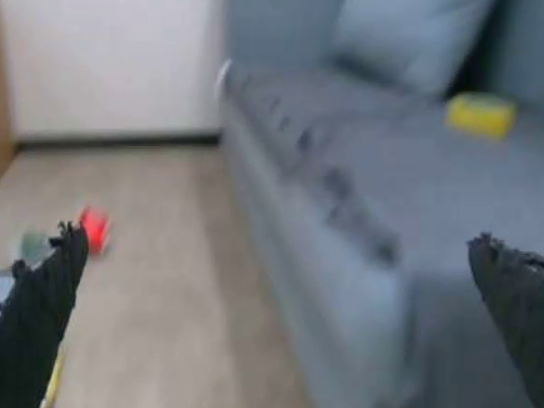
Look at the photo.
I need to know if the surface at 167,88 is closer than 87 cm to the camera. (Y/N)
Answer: N
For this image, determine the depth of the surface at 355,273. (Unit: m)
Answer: 0.551 m
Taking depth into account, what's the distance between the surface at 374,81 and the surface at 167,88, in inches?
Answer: 34.4 in
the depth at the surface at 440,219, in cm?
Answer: 59.7 cm
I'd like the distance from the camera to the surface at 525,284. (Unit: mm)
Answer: 99 mm
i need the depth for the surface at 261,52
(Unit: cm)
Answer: 171.9 cm
